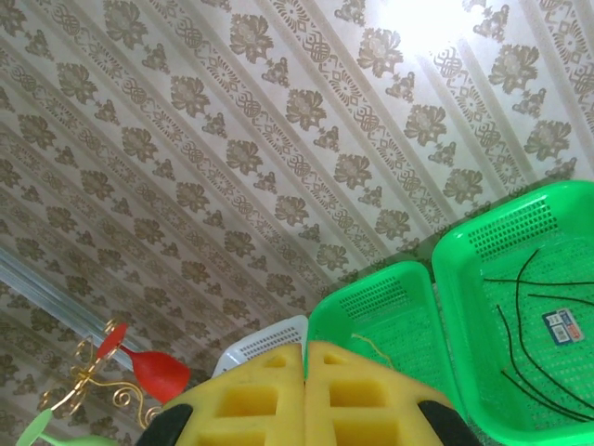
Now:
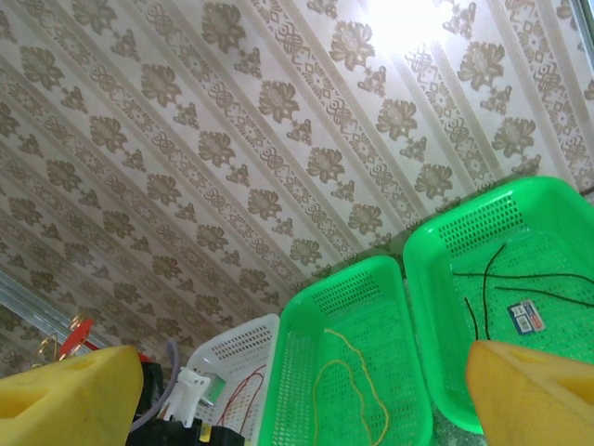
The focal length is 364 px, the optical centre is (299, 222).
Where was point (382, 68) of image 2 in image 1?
[411, 74]
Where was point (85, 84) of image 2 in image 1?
[118, 97]
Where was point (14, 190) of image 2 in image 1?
[51, 200]
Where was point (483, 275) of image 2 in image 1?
[515, 281]
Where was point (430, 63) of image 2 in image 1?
[460, 68]
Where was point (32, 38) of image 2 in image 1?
[69, 55]
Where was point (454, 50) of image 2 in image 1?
[485, 54]
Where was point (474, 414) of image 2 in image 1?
[510, 427]
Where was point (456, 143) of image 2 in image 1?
[486, 147]
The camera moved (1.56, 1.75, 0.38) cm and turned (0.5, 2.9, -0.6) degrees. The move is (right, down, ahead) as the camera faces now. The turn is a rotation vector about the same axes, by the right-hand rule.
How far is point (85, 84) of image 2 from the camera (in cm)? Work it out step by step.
Same point in image 1: (118, 97)
Lens distortion: small
Corrected for the turn = (118, 97) rotated by (-0.5, -2.9, 0.6) degrees = (96, 95)
Disparity in x = 96 - 85 = 11 px
Pixels from centre = 96 - 299 = -203 px
Depth = (focal length * move right - pixels from centre * move ahead) / disparity = (364 * 1.56 - (-203) * 0.38) / 11 = (567.84 - (-77.14)) / 11 = 644.98 / 11 = 58.6 cm
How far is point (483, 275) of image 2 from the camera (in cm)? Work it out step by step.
Same point in image 1: (515, 281)
Lens distortion: small
Corrected for the turn = (515, 281) rotated by (-0.5, -2.9, 0.6) degrees = (490, 285)
Disparity in y = 285 - 275 = 10 px
Pixels from centre = 285 - 222 = 63 px
Depth = (focal length * move down - pixels from centre * move ahead) / disparity = (364 * 1.75 - 63 * 0.38) / 10 = (637 - 23.94) / 10 = 613.06 / 10 = 61.3 cm
